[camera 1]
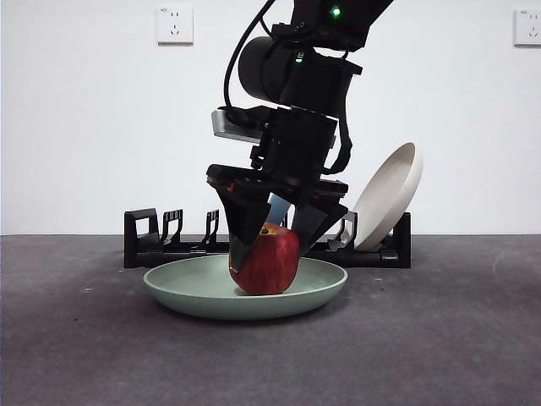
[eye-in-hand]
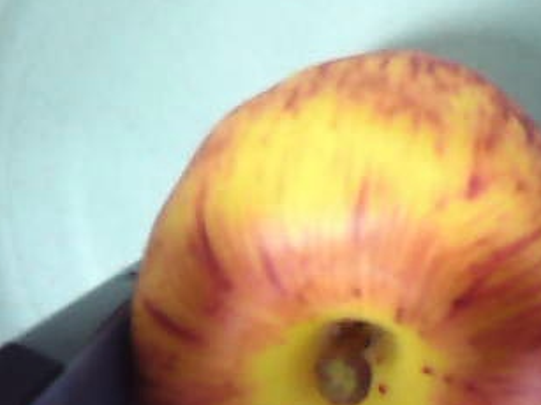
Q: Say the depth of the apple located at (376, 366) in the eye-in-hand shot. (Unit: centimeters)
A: approx. 9.6 centimetres
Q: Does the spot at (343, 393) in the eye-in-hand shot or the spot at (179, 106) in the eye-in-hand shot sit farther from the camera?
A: the spot at (179, 106) in the eye-in-hand shot
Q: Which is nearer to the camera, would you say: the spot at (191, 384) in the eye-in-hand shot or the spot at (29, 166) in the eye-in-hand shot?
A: the spot at (191, 384) in the eye-in-hand shot
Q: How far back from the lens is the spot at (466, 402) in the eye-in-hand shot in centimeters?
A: approx. 9.2 centimetres
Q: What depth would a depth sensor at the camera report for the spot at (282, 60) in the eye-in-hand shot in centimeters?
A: approx. 16.1 centimetres
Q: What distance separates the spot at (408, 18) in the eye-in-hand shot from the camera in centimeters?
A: approx. 15.5 centimetres
